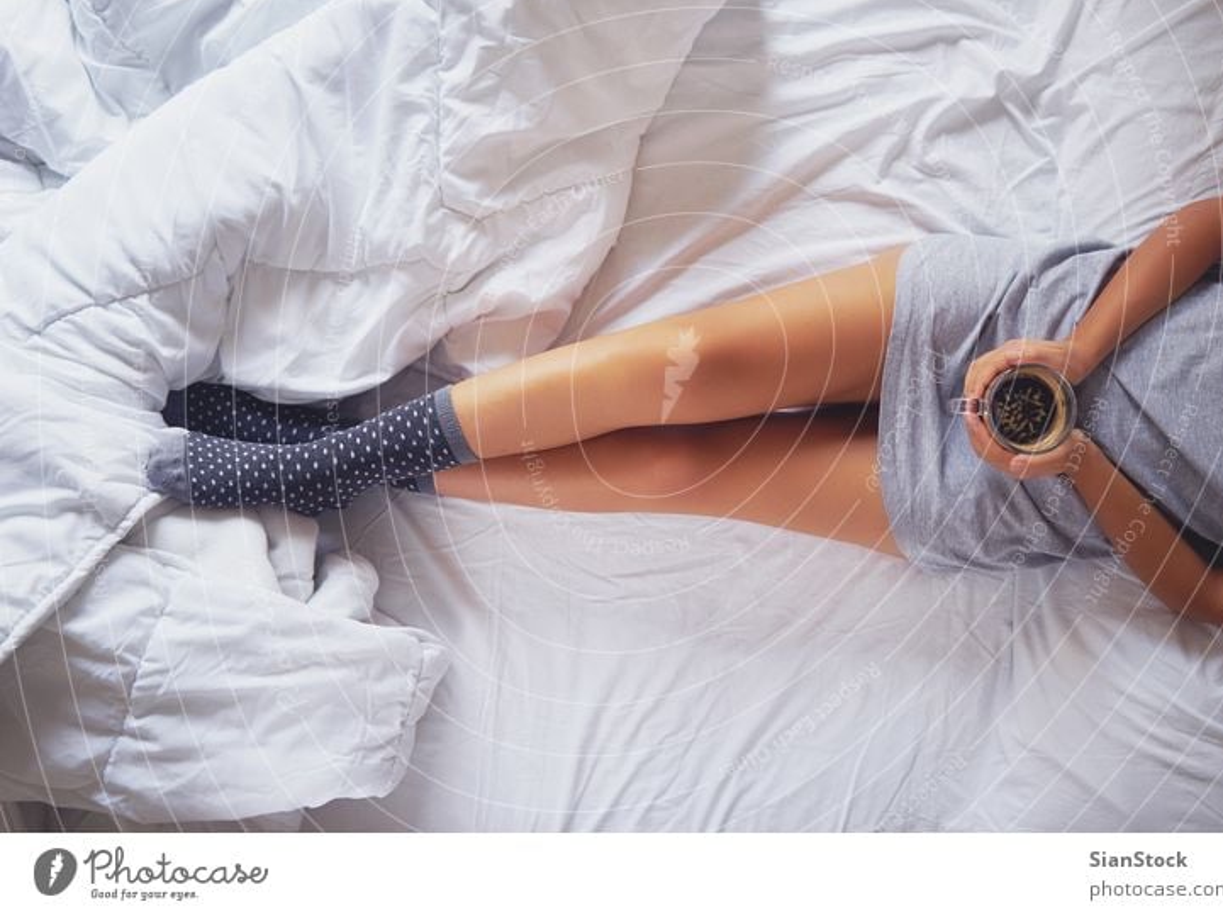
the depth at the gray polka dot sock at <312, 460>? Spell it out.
five feet
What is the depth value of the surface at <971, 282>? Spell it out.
five feet
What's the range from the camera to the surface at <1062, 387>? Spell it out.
five feet
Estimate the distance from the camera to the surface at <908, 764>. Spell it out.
five feet
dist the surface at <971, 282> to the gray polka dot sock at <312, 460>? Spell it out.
two feet
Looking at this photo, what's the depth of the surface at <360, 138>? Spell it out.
five feet
